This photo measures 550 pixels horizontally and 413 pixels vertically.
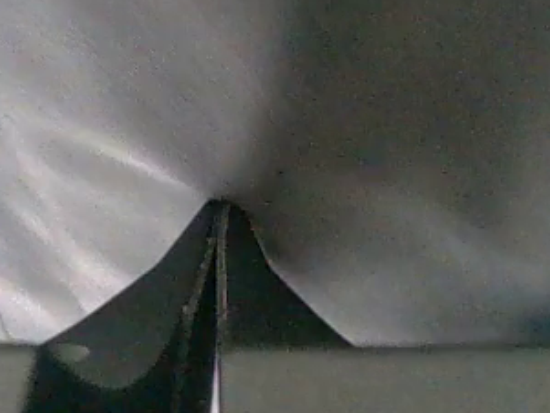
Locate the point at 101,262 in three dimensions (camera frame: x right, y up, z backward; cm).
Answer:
(-4.9, -1.5, -20.3)

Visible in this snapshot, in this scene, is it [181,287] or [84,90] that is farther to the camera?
[84,90]

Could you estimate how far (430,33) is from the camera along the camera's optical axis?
92 mm

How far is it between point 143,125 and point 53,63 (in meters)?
0.02

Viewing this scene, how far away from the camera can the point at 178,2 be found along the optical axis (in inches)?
4.11

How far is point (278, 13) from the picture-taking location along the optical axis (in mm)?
99

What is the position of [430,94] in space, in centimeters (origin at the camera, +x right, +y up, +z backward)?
(2.2, 1.6, -10.1)

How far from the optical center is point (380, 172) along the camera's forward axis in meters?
0.12

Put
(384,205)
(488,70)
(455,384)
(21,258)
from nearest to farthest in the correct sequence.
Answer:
(455,384) → (488,70) → (384,205) → (21,258)

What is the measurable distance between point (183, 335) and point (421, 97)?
47 millimetres

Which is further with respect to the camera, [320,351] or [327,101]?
[327,101]

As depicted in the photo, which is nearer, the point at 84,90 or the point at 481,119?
the point at 481,119

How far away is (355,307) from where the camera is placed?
6.36 inches

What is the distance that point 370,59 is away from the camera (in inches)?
3.93

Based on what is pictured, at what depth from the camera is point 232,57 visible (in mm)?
110

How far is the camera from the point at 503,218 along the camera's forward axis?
117mm

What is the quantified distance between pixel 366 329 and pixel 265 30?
0.290 feet

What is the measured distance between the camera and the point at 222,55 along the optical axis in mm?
111

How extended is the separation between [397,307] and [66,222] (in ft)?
0.30

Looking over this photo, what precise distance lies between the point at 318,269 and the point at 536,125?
6.6cm

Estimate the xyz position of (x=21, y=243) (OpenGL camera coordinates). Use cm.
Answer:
(-7.7, -1.1, -21.7)

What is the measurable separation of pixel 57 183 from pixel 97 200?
11mm

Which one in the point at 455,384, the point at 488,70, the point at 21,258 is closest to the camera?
the point at 455,384
